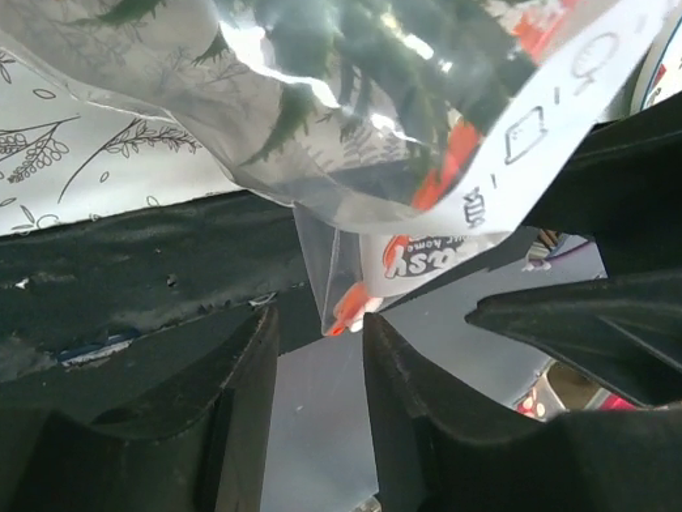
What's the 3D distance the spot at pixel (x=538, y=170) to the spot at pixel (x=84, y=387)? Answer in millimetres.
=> about 206 mm
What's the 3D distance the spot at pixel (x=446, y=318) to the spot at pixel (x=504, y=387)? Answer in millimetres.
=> about 399 mm
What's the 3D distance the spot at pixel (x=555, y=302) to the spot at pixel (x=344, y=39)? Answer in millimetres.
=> about 104 mm
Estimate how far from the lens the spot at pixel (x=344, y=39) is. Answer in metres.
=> about 0.083 m
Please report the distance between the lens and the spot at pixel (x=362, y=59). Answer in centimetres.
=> about 8.5 cm
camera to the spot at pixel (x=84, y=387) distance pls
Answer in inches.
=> about 8.7 in
